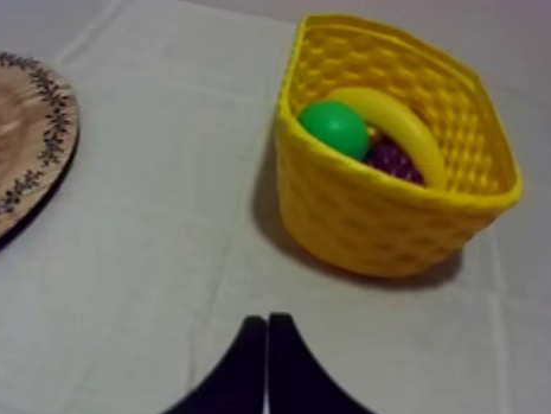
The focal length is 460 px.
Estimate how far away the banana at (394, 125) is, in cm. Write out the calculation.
Real span ≈ 10.8 cm
Edge pixels: (353, 88), (445, 171)
Span in the image = √((445 - 353)² + (171 - 88)²) = 124 px
Depth = focal length × real span / span in the image = 460 × 10.8 / 124 = 40.1 cm
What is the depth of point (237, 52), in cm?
49.5
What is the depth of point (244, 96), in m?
0.44
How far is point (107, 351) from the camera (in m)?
0.25
